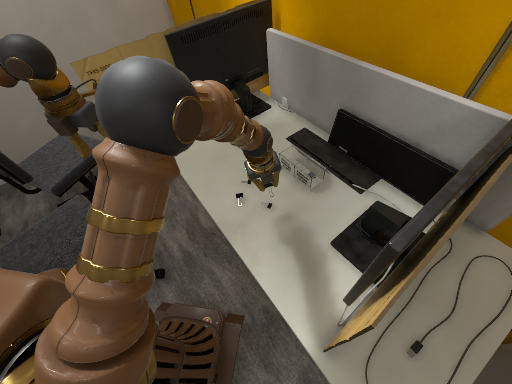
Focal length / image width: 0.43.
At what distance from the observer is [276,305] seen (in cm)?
60.5

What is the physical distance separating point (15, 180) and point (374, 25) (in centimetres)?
177.6

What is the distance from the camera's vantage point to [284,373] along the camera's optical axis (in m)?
1.099

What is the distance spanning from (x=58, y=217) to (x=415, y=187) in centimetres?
159.4

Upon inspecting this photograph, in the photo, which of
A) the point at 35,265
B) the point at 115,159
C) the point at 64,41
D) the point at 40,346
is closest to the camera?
the point at 115,159

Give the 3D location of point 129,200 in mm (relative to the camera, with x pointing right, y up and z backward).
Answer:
(-113, -8, -208)

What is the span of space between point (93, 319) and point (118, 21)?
234.0 centimetres

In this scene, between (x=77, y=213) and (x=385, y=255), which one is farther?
(x=77, y=213)

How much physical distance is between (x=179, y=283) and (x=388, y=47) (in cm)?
150.0

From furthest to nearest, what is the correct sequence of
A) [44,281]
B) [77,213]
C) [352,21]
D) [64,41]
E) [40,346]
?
[64,41]
[77,213]
[352,21]
[44,281]
[40,346]

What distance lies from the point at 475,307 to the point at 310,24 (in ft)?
3.401

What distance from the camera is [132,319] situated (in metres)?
0.240

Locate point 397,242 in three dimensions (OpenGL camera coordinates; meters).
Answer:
(0.170, -0.061, -0.278)

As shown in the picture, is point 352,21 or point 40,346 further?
point 352,21

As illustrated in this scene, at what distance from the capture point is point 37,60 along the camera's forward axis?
1.219ft

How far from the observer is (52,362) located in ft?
0.693

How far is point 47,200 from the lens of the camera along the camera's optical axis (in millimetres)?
1951

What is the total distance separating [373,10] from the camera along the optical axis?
69.4cm

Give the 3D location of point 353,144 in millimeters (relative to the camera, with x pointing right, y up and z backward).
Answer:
(358, 174, -852)

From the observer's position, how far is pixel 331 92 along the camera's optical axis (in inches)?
33.65

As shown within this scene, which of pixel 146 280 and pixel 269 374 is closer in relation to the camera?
pixel 146 280

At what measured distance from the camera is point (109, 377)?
8.51 inches

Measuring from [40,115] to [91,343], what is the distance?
2.431 m
